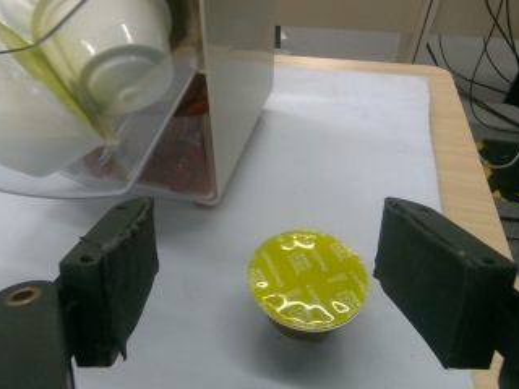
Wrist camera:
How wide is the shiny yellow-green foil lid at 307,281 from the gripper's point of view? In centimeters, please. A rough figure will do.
5
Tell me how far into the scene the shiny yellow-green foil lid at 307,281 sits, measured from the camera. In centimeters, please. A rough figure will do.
16
